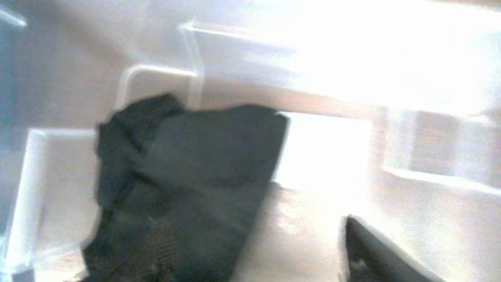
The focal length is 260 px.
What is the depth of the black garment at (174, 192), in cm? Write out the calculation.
True span ≈ 14.4 cm
Opposite edges: (99, 183), (260, 204)
Span in the image = √((260 − 99)² + (204 − 183)²) = 162 px
Distance from the camera = focal length × true span ÷ span in the image = 260 × 14.4 ÷ 162 = 23.1 cm
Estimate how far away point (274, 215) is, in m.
0.258
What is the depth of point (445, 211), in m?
0.257
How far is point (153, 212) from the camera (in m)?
0.216
